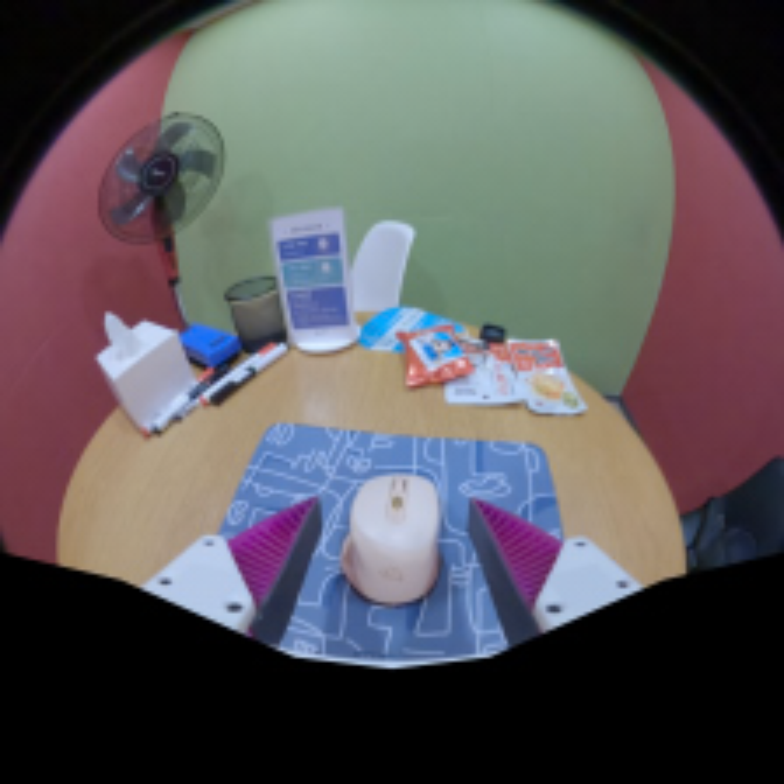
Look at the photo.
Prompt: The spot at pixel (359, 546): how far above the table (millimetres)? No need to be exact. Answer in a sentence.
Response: It's 44 mm up.

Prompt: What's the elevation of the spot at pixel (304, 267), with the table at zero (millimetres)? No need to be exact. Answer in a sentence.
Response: It's 123 mm up.

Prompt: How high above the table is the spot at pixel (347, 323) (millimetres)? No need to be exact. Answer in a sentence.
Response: It's 37 mm up.

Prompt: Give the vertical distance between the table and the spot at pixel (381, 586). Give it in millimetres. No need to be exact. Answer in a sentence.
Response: It's 28 mm up.

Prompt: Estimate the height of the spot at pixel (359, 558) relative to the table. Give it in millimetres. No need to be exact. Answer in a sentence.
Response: Its height is 38 mm.

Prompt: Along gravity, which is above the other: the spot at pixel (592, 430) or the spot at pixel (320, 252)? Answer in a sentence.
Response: The spot at pixel (320, 252) is higher.

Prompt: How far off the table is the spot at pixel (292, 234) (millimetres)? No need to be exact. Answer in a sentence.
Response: Its height is 172 mm.

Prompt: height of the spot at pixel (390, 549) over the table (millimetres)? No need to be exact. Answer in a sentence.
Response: Its height is 49 mm.

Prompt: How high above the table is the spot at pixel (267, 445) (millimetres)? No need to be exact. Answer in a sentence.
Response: It's 0 mm up.

